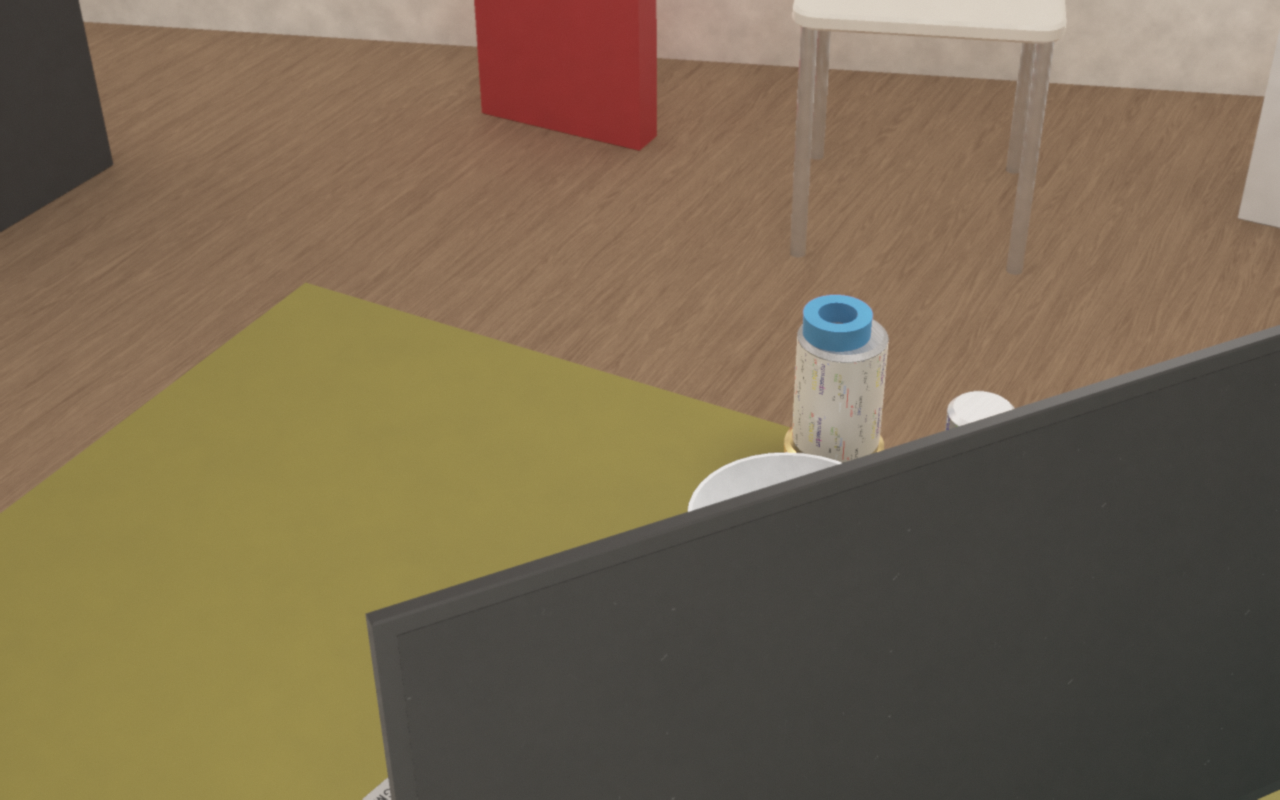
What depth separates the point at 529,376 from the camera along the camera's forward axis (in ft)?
5.224

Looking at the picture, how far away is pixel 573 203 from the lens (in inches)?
125.55

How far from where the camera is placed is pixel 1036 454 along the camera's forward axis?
0.752 m

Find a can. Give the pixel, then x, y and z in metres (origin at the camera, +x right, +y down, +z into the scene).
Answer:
(839,398), at (0.162, -0.001, 1.377)

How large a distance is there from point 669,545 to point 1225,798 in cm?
49.4

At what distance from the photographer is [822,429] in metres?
1.399

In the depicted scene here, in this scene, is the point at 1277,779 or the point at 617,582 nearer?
the point at 617,582

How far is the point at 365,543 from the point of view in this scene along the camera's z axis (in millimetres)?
1397

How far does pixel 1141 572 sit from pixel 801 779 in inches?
7.80

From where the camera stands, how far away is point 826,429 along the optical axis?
4.585 feet

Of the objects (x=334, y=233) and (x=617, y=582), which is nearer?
(x=617, y=582)

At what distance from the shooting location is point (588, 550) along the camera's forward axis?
2.185 feet

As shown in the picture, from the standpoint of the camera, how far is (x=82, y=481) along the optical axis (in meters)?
1.468

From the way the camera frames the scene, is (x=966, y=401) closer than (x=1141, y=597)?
No

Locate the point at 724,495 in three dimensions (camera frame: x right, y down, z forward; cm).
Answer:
(6.9, 7.8, 138.5)

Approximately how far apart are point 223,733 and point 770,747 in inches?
22.82

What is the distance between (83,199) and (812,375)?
2227 millimetres

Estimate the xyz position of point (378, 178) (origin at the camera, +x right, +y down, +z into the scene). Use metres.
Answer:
(-0.505, -0.428, 3.278)
